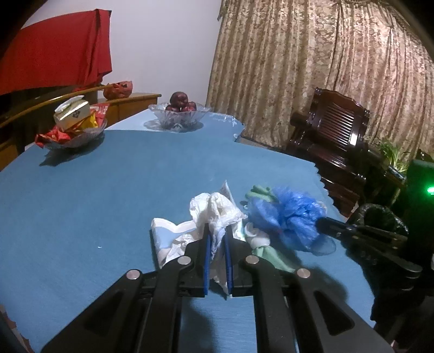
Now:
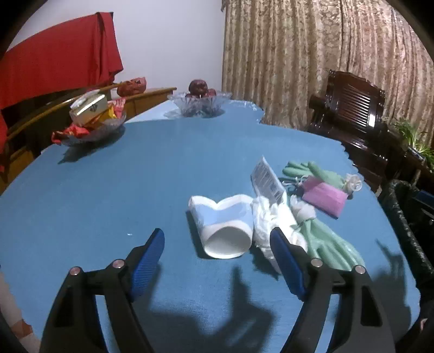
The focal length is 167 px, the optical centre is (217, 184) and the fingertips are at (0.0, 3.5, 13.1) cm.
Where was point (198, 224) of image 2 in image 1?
[156, 245]
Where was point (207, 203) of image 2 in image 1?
[167, 225]
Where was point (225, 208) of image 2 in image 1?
[183, 232]
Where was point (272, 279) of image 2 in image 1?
[221, 298]
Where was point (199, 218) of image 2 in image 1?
[157, 240]
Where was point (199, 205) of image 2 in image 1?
[159, 227]
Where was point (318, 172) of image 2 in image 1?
[278, 201]
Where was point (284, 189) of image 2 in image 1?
[242, 215]
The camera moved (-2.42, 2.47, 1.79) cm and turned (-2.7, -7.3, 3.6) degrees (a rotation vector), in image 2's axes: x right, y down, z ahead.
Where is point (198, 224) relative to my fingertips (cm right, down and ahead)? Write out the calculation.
Same point in image 1: (156, 245)
Lens distortion: too large to triangulate
Depth ≈ 17.0 cm
Right of the camera = (x - centre x) × depth / focal length = (198 - 217) × 17.0 / 167 = -1.9 cm
Down from the camera = (y - centre y) × depth / focal length = (224 - 184) × 17.0 / 167 = 4.1 cm
Offset = (right, down, depth) - fingertips = (-1.9, 4.1, 17.0) - (0.0, 3.5, 13.1) = (-1.9, 0.6, 3.9) cm
Would closing now pinch that exact spot? no
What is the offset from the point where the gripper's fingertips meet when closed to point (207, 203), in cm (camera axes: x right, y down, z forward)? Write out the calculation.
Same point in image 1: (167, 225)
Lens distortion: too large to triangulate
Depth ≈ 19.8 cm
Right of the camera = (x - centre x) × depth / focal length = (207 - 217) × 19.8 / 167 = -1.2 cm
Down from the camera = (y - centre y) × depth / focal length = (203 - 184) × 19.8 / 167 = 2.3 cm
Offset = (right, down, depth) - fingertips = (-1.2, 2.3, 19.8) - (0.0, 3.5, 13.1) = (-1.2, -1.2, 6.7) cm
Would closing now pinch that exact spot? no
